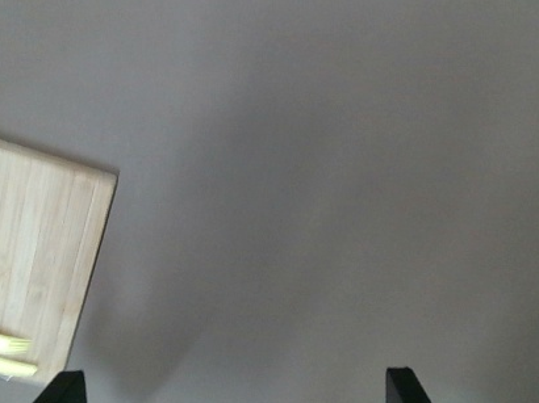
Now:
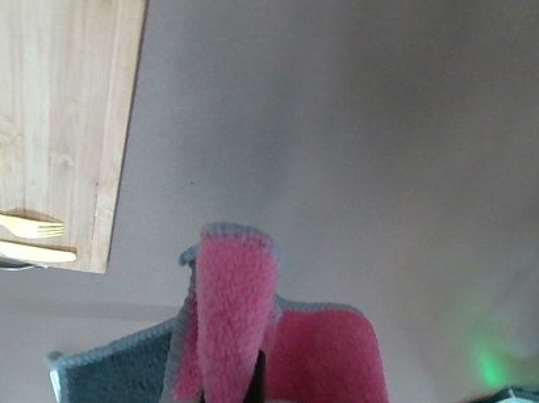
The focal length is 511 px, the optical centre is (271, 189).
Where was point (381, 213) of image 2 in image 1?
[293, 350]
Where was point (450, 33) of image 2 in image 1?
[333, 219]
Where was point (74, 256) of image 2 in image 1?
[35, 368]
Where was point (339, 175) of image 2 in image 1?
[257, 317]
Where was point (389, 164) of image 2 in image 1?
[296, 311]
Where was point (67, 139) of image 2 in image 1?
[45, 276]
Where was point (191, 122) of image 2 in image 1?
[141, 269]
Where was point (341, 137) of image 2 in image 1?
[257, 287]
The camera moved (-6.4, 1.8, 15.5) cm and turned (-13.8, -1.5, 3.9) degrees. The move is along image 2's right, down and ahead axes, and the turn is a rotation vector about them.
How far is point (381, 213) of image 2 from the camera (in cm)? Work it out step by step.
Same point in image 1: (293, 350)
Lens distortion: small
Corrected for the turn = (293, 350) rotated by (13.8, 1.5, -3.9) degrees = (312, 220)
Shift in x = 312 − 381 = -69 px
Pixels from centre = 312 − 271 = 41 px
Depth = (focal length × move right − pixels from centre × move ahead) ÷ shift = (511 × (-6.4) − 41 × 15.5) ÷ (-69) = (-3270.4 − 635.5) ÷ (-69) = -3905.9 ÷ (-69) = 56.6 cm
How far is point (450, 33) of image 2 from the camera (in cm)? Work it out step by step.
Same point in image 1: (333, 219)
Lens distortion: small
Corrected for the turn = (333, 219) rotated by (13.8, 1.5, -3.9) degrees = (345, 90)
Shift in x = 345 − 450 = -105 px
Pixels from centre = 345 − 271 = 74 px
Depth = (focal length × move right − pixels from centre × move ahead) ÷ shift = (511 × (-6.4) − 74 × 15.5) ÷ (-105) = (-3270.4 − 1147) ÷ (-105) = -4417.4 ÷ (-105) = 42.1 cm
